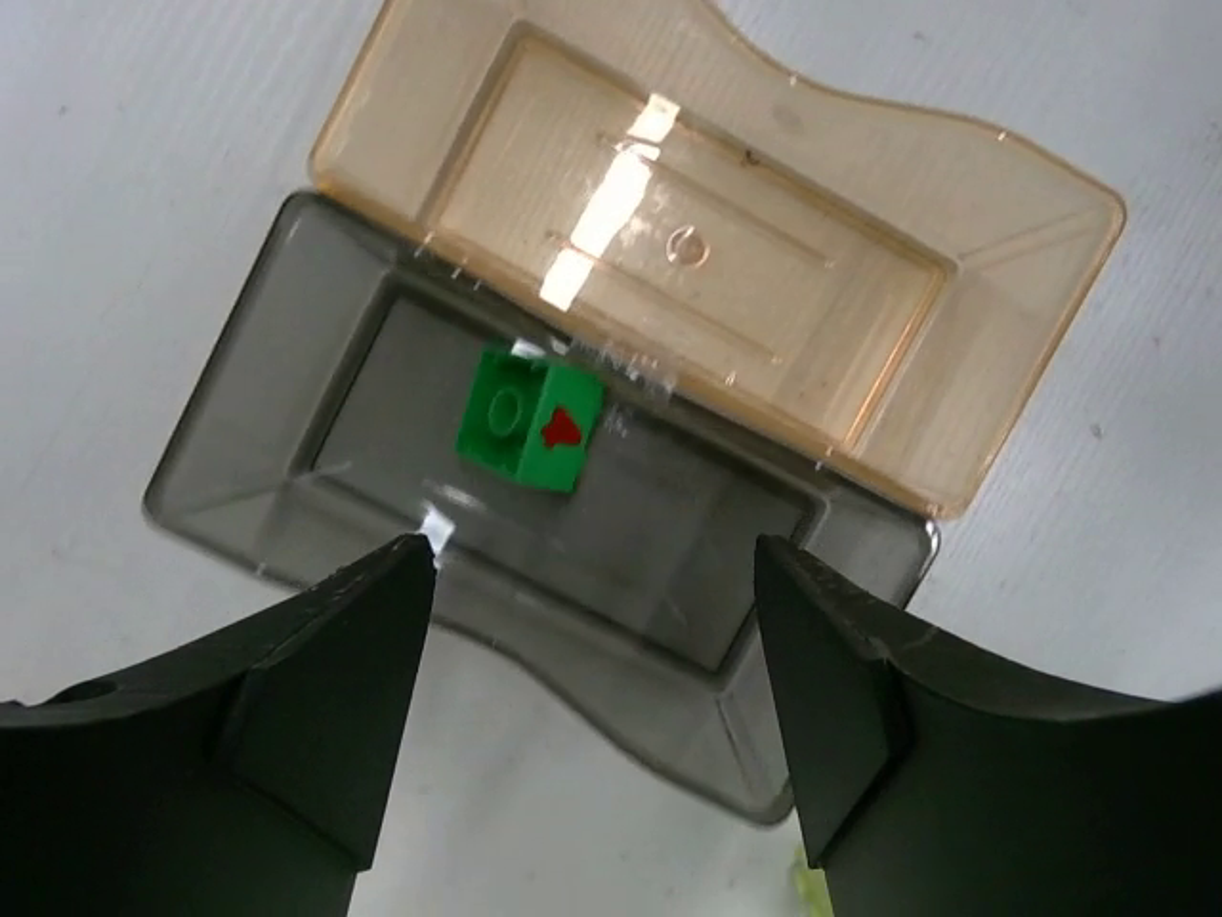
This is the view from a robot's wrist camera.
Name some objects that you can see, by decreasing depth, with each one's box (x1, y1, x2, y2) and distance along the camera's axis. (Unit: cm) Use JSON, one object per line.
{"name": "clear orange plastic bin", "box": [311, 0, 1125, 518], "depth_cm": 22.3}
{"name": "green toy block", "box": [456, 352, 603, 493], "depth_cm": 19.9}

